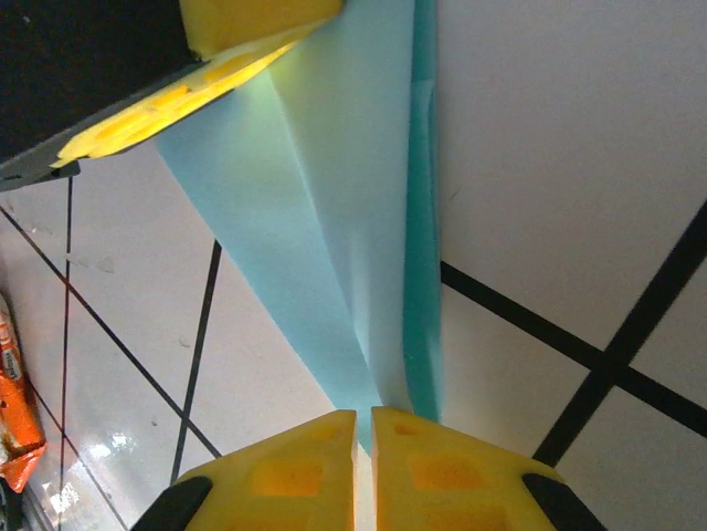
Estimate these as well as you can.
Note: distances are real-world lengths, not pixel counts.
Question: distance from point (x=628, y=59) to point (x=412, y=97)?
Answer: about 35 mm

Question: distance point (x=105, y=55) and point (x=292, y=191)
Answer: about 50 mm

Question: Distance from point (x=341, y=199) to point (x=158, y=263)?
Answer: about 89 mm

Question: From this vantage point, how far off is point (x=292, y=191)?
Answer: about 105 mm

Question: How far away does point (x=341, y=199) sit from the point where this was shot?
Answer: about 95 mm

